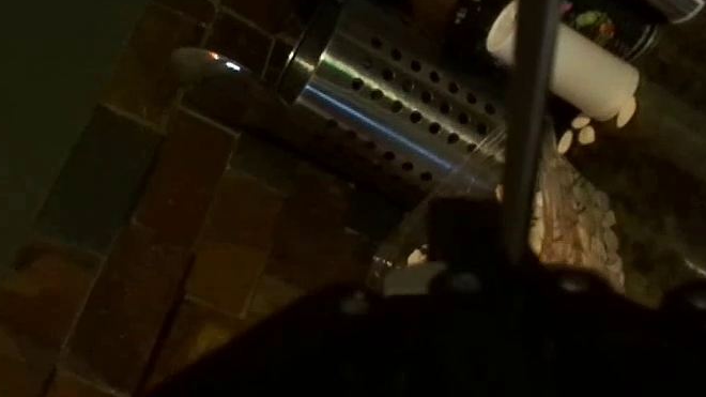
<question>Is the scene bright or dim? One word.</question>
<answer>Dim</answer>
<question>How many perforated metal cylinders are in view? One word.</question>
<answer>One</answer>
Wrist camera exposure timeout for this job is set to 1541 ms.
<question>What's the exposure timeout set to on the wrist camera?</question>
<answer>1541 ms</answer>
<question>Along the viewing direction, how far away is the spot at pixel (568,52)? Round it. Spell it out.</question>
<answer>forty-nine centimetres</answer>
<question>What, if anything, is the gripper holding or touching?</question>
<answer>Can't tell, too dark around the gripper</answer>
